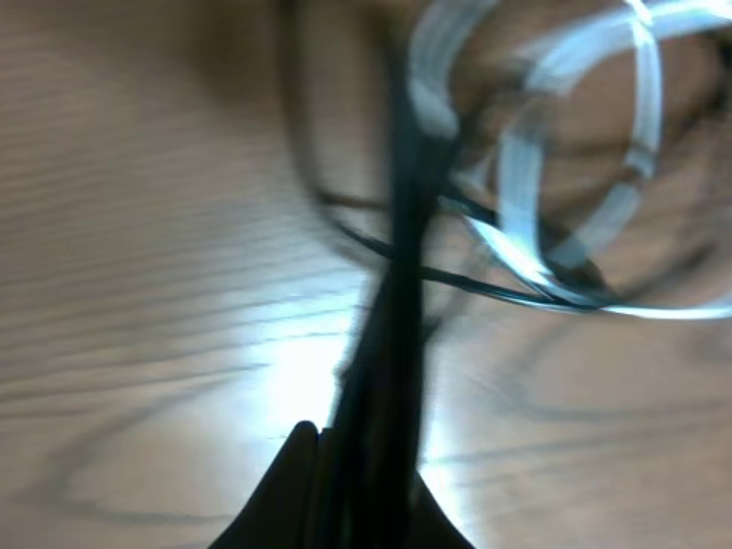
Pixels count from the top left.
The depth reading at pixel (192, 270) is 0.190 meters.
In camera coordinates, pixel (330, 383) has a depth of 0.214 meters.
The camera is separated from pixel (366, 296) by 0.204 meters.
